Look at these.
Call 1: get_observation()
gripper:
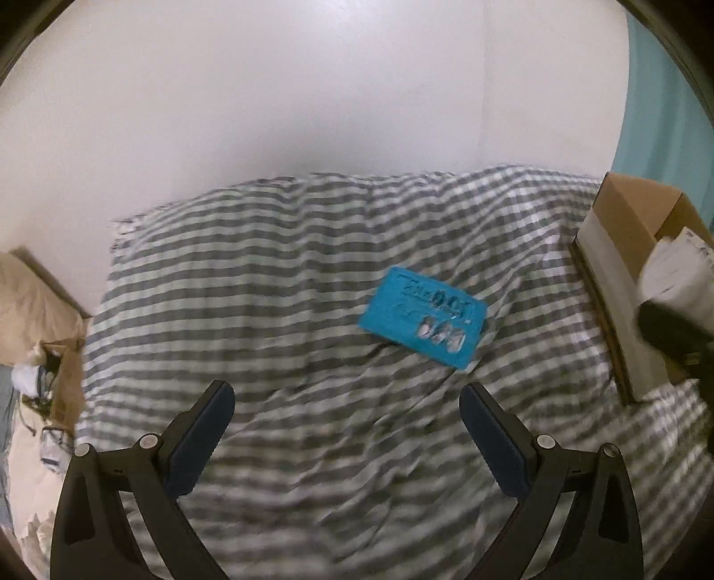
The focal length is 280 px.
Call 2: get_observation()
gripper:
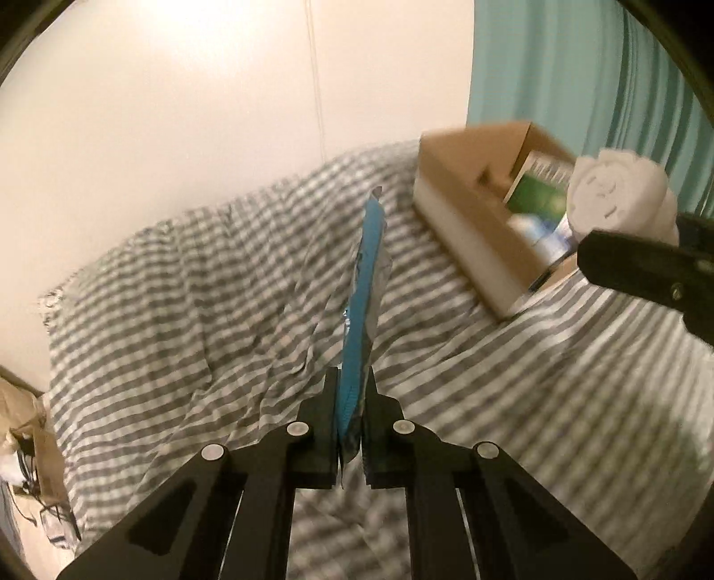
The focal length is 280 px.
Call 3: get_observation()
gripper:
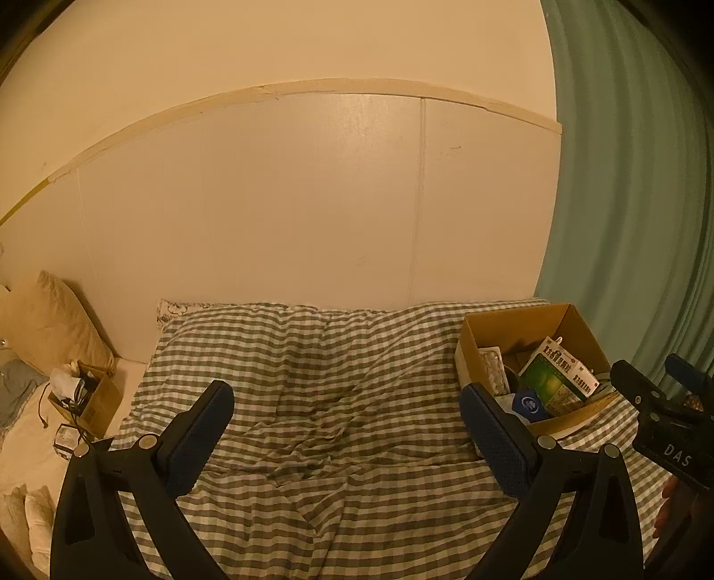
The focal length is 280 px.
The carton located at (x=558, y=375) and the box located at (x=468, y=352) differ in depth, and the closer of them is the carton.
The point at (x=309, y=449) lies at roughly 32.0 centimetres from the camera.
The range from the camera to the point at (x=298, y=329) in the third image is 46.7 centimetres.
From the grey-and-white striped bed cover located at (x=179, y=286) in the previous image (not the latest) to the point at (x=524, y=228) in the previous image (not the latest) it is 35.8 centimetres.
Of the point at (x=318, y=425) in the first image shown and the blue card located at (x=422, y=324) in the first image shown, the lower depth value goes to the point at (x=318, y=425) in the first image shown.
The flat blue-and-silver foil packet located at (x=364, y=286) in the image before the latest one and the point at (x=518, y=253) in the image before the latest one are 16.3 centimetres apart.
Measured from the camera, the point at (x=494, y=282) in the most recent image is 53.0 centimetres away.
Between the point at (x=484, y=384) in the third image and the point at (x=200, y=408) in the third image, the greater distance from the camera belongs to the point at (x=484, y=384) in the third image.
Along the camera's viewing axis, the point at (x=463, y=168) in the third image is 41.5 centimetres out.
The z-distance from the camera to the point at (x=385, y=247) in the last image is 48.9 centimetres.
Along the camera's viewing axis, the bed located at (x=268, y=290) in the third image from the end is 22.1 centimetres out.
